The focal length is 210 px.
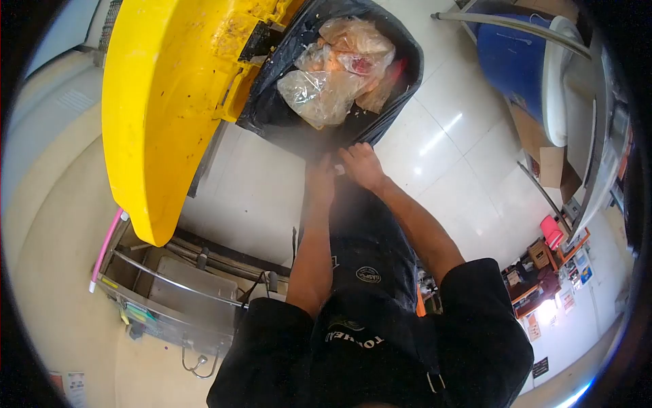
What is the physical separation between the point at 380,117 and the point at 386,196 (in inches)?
7.18

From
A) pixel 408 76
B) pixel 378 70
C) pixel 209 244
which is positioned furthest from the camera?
pixel 209 244

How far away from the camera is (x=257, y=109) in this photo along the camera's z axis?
44.8 centimetres

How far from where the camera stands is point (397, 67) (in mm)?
408

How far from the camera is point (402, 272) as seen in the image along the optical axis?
0.444 meters

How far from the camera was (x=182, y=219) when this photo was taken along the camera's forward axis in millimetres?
1319

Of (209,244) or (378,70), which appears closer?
(378,70)

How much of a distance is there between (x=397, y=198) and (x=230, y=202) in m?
1.189

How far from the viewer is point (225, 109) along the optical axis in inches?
16.19

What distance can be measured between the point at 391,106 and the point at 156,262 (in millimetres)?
1352

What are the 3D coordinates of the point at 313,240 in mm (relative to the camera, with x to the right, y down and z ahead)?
(-17, 76, 419)

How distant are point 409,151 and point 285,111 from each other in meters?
0.829

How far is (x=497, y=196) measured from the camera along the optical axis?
4.594 ft

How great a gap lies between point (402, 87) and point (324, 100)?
0.719 feet

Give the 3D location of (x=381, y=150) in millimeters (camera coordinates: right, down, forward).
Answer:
(332, -284, 1100)

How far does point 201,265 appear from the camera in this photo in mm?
1090

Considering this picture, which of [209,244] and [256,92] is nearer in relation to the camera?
[256,92]

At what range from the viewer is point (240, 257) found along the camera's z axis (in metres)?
1.595

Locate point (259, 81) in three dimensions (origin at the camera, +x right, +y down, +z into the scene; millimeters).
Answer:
(-128, -248, 368)

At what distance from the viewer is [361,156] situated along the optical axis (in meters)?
0.458

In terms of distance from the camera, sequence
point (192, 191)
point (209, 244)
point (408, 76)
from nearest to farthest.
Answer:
point (408, 76)
point (192, 191)
point (209, 244)

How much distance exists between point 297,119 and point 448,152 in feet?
3.372

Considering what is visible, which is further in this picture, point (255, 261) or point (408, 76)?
point (255, 261)
